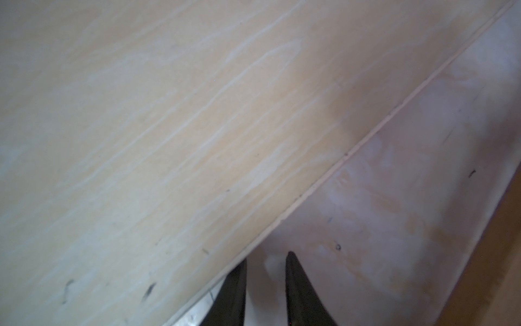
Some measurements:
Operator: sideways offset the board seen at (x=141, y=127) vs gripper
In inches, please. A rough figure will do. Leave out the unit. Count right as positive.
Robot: -2
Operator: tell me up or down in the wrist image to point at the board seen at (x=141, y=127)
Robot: up
